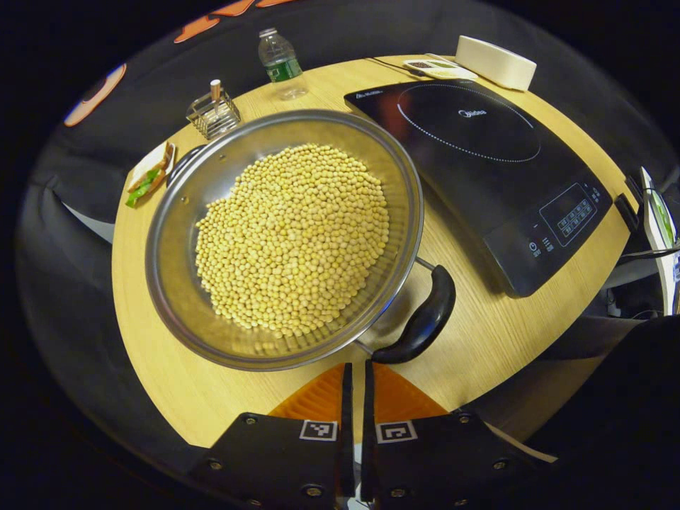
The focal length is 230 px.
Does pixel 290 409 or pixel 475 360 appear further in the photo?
pixel 475 360

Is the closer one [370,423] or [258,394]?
[370,423]

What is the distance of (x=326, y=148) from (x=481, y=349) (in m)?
0.274

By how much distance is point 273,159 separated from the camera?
0.230 m

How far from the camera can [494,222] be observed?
0.485ft

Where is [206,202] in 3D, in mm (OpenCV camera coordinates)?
(-159, -70, 230)

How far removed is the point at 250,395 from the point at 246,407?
23mm

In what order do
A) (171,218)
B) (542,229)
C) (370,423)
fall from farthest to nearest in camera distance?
(171,218) → (542,229) → (370,423)

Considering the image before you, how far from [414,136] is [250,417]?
10.46 inches

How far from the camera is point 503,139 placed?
0.557 ft

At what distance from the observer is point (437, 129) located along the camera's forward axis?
187 millimetres

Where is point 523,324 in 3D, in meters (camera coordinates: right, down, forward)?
(0.171, 0.074, 0.151)

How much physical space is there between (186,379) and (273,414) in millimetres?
239

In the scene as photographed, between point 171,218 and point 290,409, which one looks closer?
point 290,409

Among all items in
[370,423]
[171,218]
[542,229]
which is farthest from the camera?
[171,218]

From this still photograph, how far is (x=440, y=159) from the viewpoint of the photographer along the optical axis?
17.4 cm

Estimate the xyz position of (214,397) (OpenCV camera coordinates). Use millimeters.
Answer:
(-153, 190, 188)

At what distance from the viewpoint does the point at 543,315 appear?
0.483ft

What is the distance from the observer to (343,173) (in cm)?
21.1

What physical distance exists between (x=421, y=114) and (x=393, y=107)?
3.5 cm

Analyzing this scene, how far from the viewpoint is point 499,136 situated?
0.172 metres

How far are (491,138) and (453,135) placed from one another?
0.047 m

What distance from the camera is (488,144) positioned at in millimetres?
171
